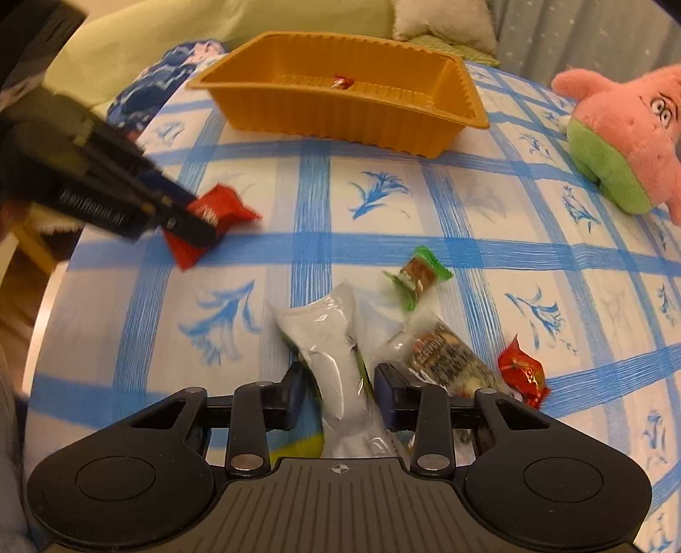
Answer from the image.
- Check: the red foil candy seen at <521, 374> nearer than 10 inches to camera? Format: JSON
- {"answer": true}
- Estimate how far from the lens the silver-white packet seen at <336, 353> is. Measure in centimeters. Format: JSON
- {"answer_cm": 13.7}
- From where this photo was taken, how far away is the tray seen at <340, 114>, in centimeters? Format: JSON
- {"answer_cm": 24.8}
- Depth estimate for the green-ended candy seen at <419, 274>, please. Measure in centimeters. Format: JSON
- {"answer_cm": 19.6}
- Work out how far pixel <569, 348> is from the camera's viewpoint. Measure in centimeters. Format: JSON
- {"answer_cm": 18.9}
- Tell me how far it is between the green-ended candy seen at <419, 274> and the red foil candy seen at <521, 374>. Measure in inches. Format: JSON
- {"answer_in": 3.5}
